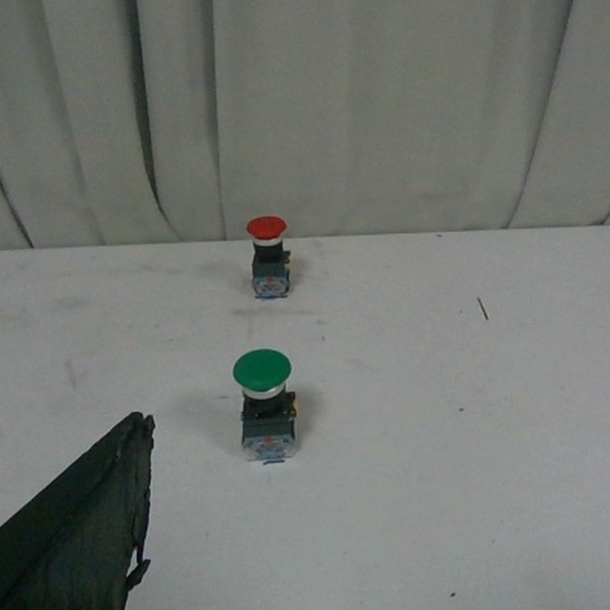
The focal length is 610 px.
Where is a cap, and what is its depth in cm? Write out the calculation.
Position in the image: (260, 371)
Opposite edges: (234, 374), (289, 374)
Span in pixels = 289 - 234 = 55 px
True span ≈ 3.6 cm
Depth = focal length * true span / span in pixels = 610 * 3.6 / 55 = 39.9 cm
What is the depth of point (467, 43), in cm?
58.6
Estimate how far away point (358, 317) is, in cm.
58.3
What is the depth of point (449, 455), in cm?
43.4
